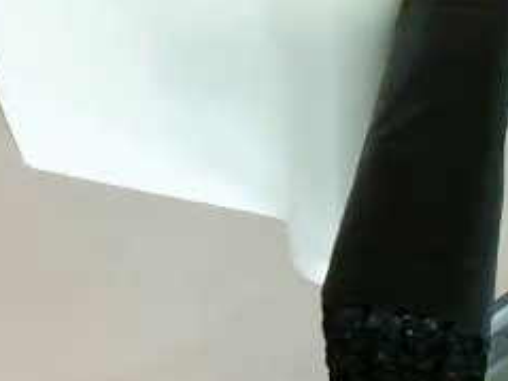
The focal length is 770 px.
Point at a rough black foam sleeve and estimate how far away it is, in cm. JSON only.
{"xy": [409, 292], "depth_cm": 8.4}
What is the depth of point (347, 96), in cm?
14.9
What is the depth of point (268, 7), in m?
0.153
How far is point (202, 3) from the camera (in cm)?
15.7
